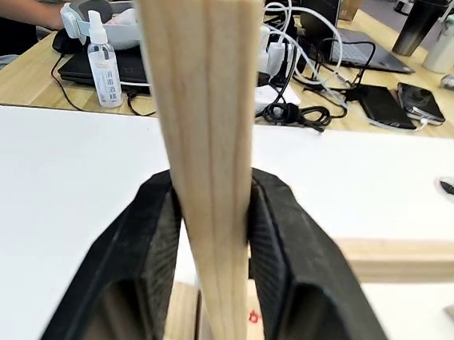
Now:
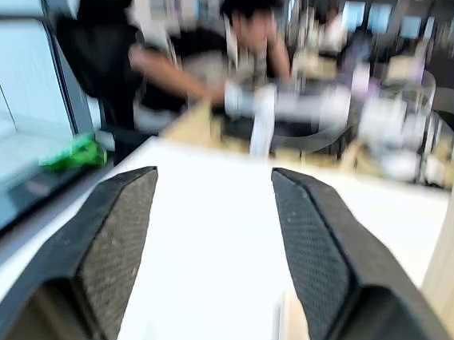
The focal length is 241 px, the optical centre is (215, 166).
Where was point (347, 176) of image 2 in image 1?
hidden
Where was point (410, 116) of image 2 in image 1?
[274, 44]
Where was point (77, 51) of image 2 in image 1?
out of view
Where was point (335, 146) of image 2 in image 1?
hidden
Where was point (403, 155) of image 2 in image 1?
[266, 89]
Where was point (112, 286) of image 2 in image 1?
on the gripper
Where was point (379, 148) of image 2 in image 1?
hidden
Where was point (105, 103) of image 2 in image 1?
out of view
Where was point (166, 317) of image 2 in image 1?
out of view
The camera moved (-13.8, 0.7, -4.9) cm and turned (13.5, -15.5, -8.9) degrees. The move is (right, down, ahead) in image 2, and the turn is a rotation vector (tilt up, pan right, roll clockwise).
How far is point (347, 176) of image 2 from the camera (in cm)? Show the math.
In image 1: hidden, so can't triangulate
Depth ≈ 43.5 cm
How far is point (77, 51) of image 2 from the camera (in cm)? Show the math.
In image 1: out of view, so can't triangulate
Depth ≈ 83.7 cm
